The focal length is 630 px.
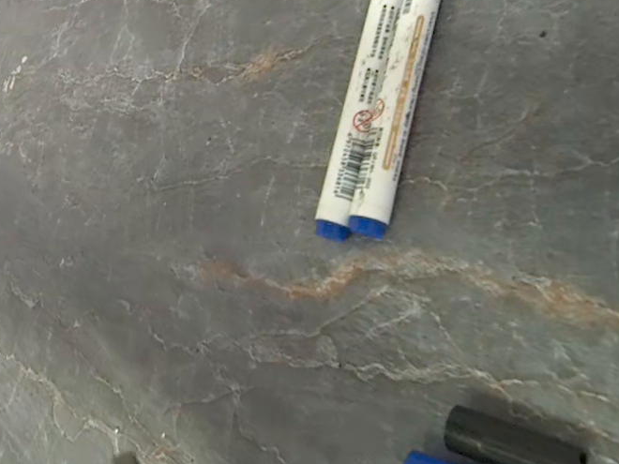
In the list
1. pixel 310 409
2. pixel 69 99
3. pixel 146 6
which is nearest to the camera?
pixel 310 409

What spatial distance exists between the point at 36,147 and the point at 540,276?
328mm

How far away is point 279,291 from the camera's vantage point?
0.951 feet

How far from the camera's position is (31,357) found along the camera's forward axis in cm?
37.4

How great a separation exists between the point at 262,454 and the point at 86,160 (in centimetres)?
20.8

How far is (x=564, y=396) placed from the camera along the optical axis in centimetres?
23.0

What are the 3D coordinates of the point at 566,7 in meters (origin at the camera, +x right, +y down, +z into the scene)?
(0.082, -0.073, 0.255)

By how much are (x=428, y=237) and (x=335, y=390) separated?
0.064 metres

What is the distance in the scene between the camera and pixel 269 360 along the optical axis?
28.5 cm

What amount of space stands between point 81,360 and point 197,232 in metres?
0.104

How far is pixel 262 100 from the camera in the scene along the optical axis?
320mm

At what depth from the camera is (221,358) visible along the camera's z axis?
298 millimetres

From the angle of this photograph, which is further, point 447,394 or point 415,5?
point 415,5

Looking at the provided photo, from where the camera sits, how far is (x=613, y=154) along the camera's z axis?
0.238 m

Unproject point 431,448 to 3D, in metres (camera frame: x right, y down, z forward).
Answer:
(0.036, 0.067, 0.245)

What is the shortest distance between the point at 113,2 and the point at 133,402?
0.830 ft

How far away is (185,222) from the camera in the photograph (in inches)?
12.95

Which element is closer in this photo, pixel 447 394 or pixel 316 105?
pixel 447 394

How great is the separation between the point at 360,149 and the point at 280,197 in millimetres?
46

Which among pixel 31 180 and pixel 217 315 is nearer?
pixel 217 315

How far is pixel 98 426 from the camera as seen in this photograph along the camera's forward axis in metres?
0.329

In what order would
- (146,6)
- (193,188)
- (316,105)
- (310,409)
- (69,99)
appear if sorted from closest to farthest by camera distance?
(310,409), (316,105), (193,188), (146,6), (69,99)

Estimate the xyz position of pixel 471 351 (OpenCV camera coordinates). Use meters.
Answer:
(0.049, 0.037, 0.246)
